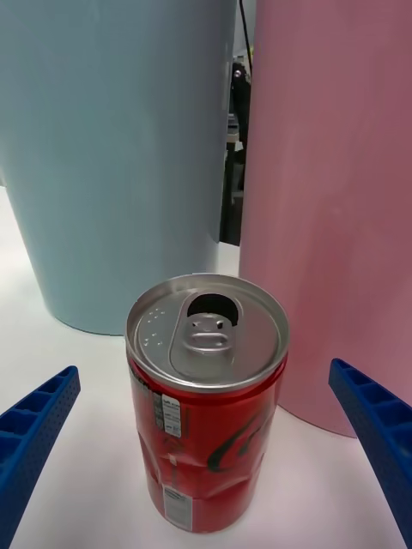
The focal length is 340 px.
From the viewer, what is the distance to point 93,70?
0.146 metres

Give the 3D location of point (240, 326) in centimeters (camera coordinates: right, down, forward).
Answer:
(1.2, 1.6, 10.7)

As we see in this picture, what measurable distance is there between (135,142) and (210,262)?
112 millimetres

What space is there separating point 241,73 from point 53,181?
65.2cm

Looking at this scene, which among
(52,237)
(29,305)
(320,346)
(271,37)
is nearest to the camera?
(271,37)

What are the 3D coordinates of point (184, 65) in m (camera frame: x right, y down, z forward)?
(-0.009, -0.101, 0.159)

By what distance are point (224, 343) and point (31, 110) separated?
14.4 centimetres

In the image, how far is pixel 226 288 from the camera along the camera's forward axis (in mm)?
125

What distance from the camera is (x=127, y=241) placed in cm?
19.9

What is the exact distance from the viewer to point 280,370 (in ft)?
0.323

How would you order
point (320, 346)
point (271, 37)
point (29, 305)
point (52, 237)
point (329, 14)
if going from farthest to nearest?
point (29, 305) → point (52, 237) → point (320, 346) → point (271, 37) → point (329, 14)

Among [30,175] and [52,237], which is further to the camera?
[52,237]

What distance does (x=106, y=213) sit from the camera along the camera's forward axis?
0.611 ft

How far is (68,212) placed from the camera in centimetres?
18.8

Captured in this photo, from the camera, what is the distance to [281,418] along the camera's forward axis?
19.2 centimetres

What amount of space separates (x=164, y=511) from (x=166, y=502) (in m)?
0.013

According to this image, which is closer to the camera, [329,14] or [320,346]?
[329,14]

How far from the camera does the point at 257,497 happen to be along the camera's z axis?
0.516ft

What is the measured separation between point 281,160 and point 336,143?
0.025 m

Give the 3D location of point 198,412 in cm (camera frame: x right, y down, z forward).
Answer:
(-0.1, 3.7, 9.2)

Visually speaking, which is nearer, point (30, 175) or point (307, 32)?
point (307, 32)

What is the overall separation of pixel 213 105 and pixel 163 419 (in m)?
0.161

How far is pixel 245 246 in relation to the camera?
18.1 cm
